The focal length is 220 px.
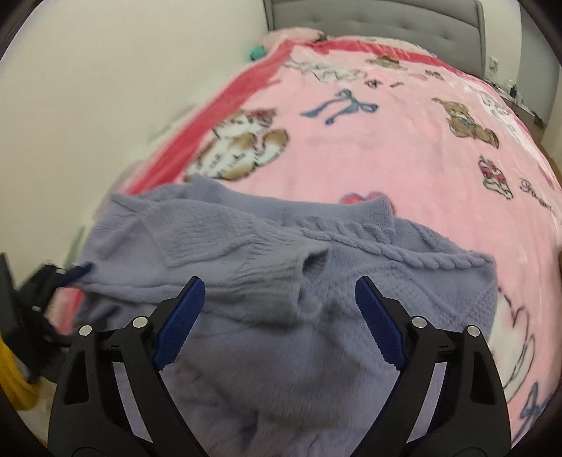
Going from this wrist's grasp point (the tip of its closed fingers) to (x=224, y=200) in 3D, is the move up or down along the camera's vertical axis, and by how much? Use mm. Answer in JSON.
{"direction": "up", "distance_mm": 64}

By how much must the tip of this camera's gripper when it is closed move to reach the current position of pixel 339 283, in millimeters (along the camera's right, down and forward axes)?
(46, 12, 36)

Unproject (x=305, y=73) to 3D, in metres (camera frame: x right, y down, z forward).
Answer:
(0.084, -0.521, 0.619)

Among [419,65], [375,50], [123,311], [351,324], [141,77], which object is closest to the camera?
[351,324]

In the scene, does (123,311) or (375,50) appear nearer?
(123,311)

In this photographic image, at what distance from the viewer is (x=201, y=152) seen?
1.304ft

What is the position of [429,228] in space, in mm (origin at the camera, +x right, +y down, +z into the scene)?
(182, 7, 219)

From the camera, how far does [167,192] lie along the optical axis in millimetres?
304

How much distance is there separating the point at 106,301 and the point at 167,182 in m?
0.25

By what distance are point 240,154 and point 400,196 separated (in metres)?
0.27

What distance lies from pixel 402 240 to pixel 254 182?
22.4cm

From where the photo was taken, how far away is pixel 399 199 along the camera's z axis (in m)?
0.27

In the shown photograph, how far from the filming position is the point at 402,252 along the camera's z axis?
0.18m

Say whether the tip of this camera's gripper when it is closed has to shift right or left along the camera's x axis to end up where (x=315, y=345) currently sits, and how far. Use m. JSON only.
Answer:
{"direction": "right", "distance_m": 0.025}

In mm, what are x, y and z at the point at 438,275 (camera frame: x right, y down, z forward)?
(161, 54, 174)

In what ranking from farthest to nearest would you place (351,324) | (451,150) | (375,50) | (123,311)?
(375,50) → (451,150) → (123,311) → (351,324)

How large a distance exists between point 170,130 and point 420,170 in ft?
2.44

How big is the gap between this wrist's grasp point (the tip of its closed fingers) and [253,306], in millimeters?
46

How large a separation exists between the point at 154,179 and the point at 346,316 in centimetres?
40.4

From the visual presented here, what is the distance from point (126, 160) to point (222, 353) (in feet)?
2.34

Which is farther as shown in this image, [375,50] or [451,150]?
[375,50]

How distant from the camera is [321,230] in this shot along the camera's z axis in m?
0.21

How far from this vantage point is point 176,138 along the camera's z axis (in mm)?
468

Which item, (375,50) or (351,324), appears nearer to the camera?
(351,324)

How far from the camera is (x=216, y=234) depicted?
19.8cm

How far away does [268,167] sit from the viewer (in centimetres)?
34.1

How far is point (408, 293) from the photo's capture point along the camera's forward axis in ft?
0.53
